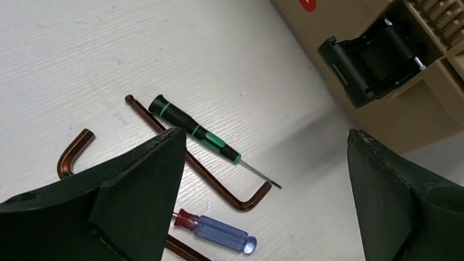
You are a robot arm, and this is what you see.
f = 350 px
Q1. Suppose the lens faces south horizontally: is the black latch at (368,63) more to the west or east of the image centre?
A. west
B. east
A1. A

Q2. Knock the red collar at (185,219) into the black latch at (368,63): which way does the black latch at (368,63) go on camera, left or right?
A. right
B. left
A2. A

